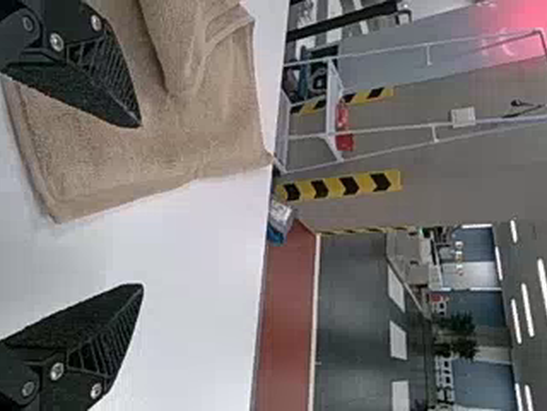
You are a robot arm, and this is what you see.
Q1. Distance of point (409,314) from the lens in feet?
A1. 28.0

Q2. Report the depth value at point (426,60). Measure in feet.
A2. 7.4

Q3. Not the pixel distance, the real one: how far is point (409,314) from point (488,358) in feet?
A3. 20.1

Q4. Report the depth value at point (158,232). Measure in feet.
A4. 1.1

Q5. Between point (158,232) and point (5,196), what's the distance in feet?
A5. 0.4

